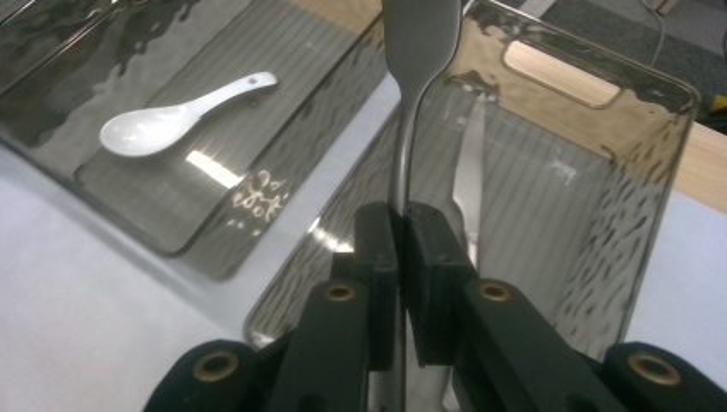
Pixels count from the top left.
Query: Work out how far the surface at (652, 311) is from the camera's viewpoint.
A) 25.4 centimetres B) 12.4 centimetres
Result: A
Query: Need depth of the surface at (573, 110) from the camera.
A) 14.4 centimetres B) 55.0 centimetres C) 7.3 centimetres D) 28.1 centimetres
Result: D
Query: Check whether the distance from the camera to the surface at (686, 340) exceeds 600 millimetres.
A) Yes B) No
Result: B
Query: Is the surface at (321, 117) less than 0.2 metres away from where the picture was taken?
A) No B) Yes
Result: A
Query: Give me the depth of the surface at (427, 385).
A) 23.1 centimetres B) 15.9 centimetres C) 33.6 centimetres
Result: A
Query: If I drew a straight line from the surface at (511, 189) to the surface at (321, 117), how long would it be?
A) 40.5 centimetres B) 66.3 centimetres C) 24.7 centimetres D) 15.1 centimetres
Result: D
